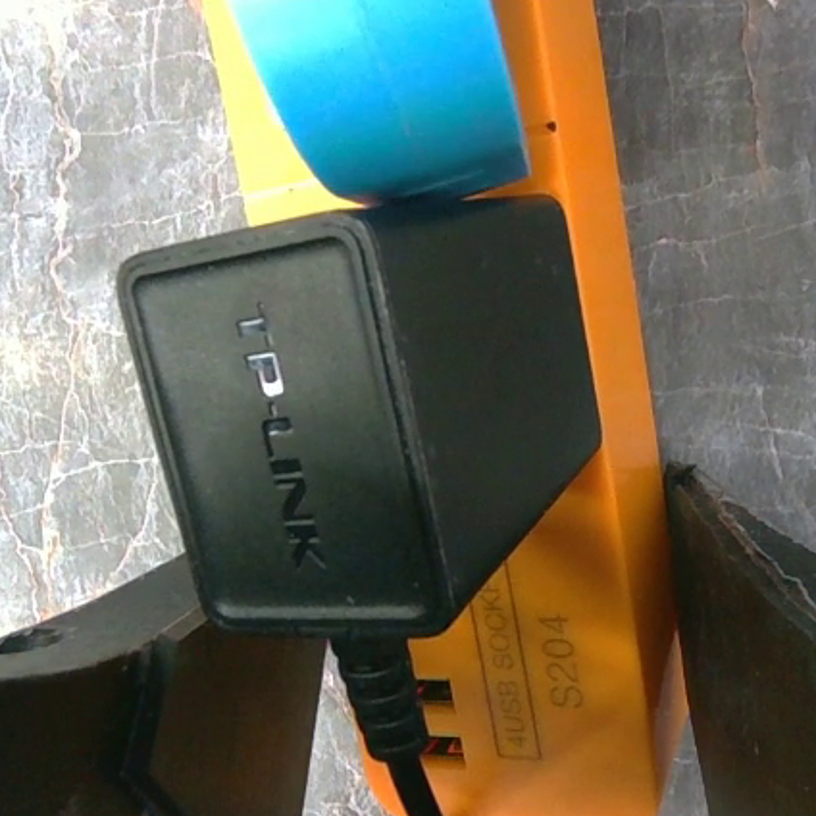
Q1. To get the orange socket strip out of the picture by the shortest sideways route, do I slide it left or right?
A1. right

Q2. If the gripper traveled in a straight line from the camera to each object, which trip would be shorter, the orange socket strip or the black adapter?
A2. the black adapter

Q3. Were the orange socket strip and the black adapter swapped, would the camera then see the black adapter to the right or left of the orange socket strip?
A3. right

